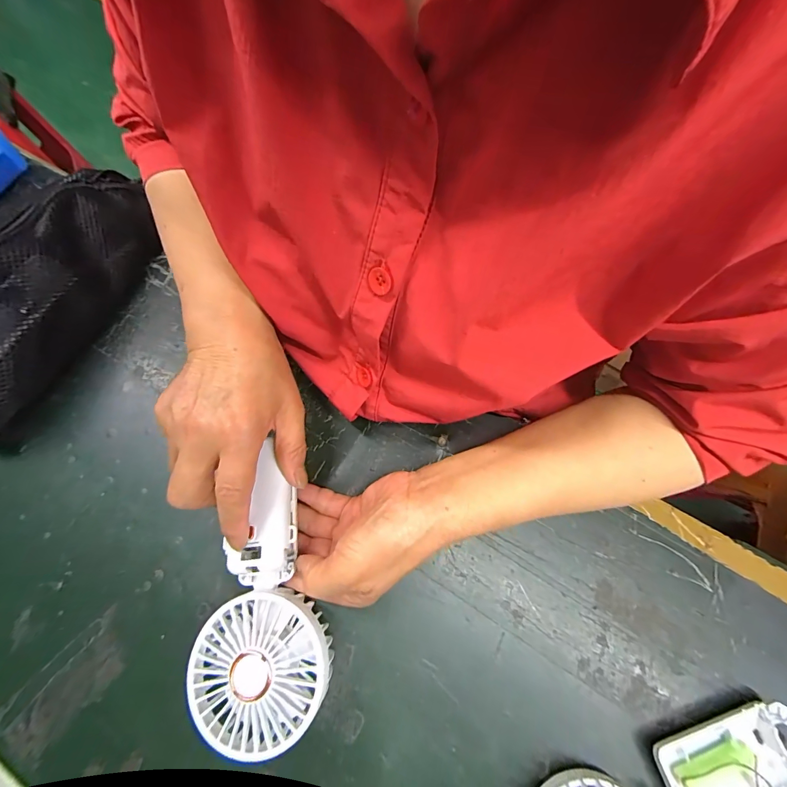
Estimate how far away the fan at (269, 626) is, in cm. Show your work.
Endpoints: (294, 487), (216, 752)
Real size ≈ 18.8 cm
Size in pixels = √((294 − 216)² + (752 − 487)²) = 276 px
Focal length ≈ 380 px
Distance = focal length × real size ÷ size in pixels = 380 × 18.8 ÷ 276 = 25.9 cm
